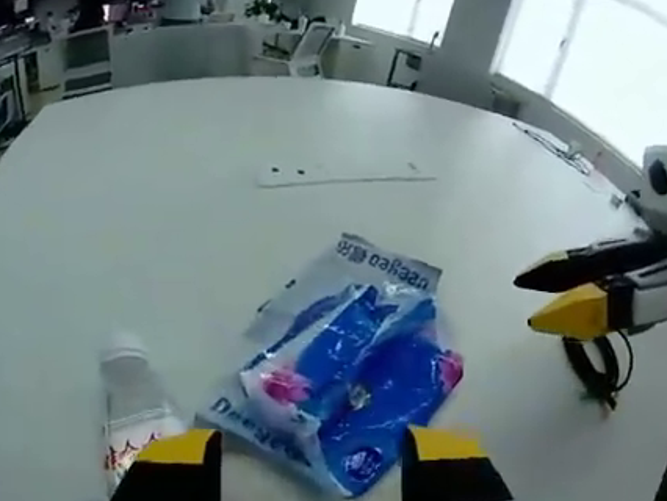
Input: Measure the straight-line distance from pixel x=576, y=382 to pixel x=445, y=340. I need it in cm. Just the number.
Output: 17.3
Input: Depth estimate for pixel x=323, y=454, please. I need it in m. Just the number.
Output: 0.155
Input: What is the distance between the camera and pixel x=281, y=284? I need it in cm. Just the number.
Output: 27.5
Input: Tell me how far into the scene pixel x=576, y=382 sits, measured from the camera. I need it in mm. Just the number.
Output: 258
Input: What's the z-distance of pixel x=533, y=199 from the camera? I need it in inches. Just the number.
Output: 23.1
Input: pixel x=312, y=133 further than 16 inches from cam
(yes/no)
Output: Yes.
